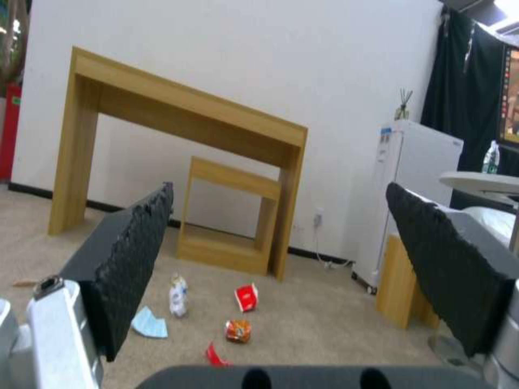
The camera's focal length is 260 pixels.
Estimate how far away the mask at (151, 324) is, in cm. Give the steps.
Real size ≈ 7.7 cm
Edges: (143, 336), (157, 317)
Apparent size = √((157 - 143)² + (336 - 317)²) = 24 px
Distance from the camera = focal length × real size / apparent size = 260 × 7.7 / 24 = 83.4 cm
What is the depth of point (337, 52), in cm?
223.9
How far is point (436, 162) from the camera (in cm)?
186.7
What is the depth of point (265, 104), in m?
2.148
